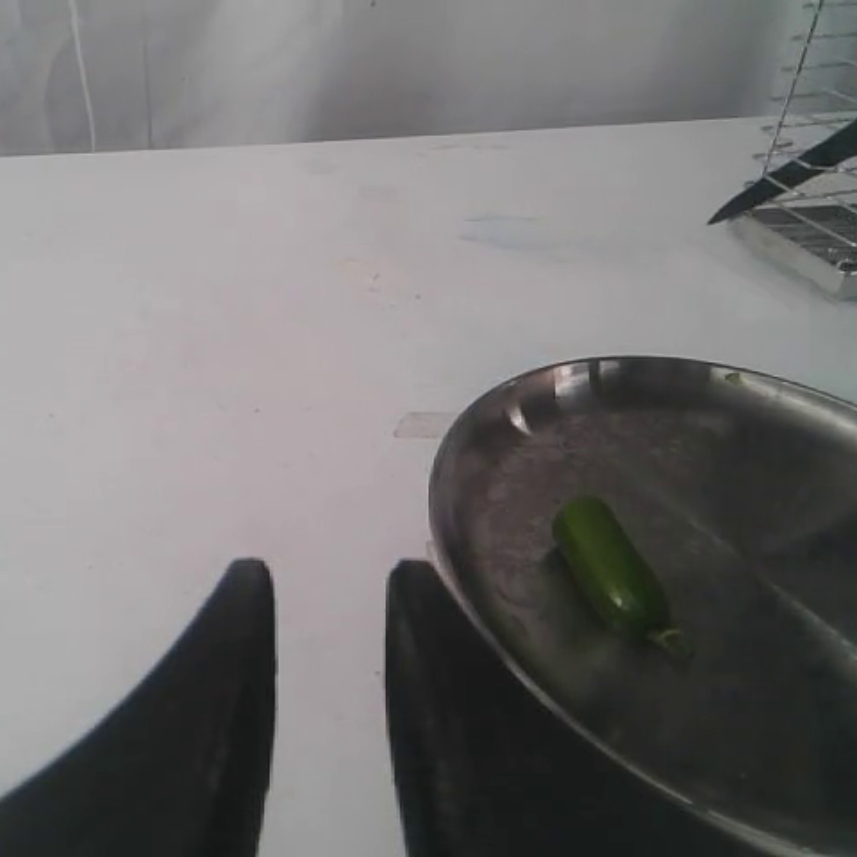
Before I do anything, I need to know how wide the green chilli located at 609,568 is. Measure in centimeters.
Looks like 2.6 cm.
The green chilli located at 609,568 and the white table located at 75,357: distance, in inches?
Somewhere around 10.9 in.
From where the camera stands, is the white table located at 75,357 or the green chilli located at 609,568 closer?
The nearer one is the green chilli.
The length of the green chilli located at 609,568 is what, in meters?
Approximately 0.062 m.
